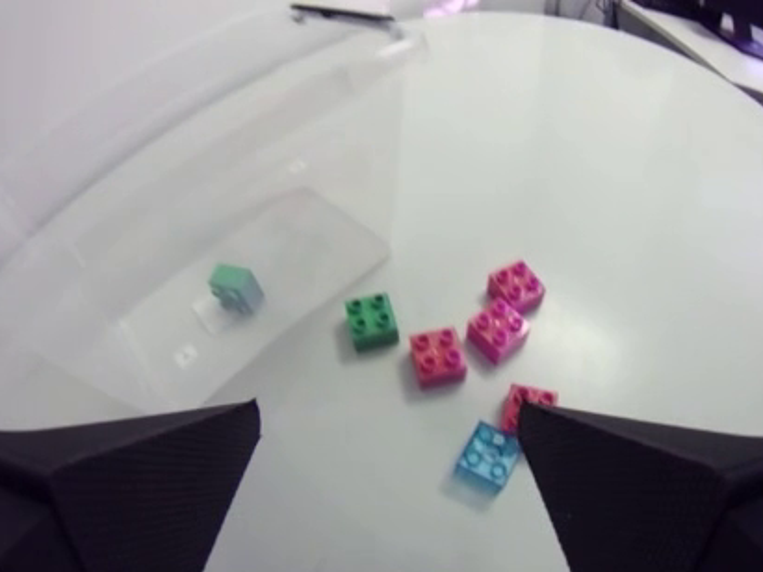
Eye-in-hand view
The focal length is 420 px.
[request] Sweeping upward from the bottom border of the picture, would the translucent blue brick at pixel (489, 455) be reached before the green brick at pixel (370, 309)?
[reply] yes
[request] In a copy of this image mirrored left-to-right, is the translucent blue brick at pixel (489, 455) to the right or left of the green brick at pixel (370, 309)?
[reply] left
